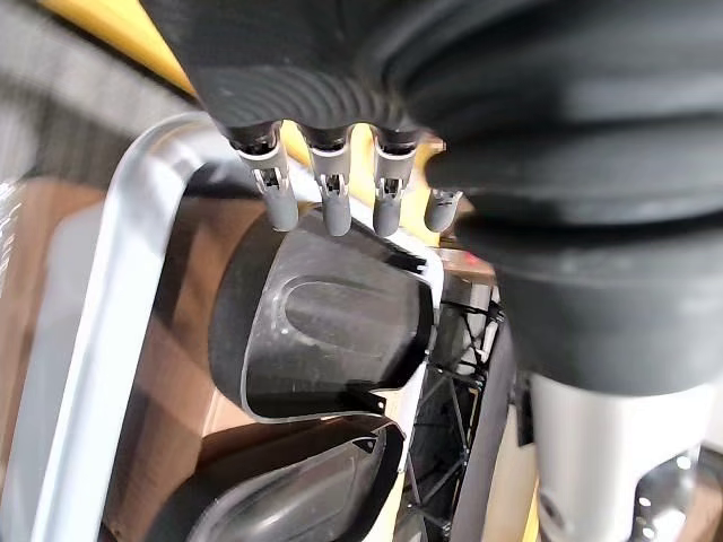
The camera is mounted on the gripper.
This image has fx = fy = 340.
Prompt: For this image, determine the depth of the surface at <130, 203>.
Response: Approx. 15.9 cm

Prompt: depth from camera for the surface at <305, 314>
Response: Approx. 30.2 cm

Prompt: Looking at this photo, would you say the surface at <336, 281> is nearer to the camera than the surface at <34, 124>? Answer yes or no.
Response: Yes

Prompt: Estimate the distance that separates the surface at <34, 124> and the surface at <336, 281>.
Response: Approx. 50.9 cm

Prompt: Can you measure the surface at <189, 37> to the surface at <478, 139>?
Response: Approx. 5.6 cm

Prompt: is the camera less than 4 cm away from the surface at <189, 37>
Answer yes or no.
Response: No

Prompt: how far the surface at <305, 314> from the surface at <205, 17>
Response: Approx. 25.6 cm

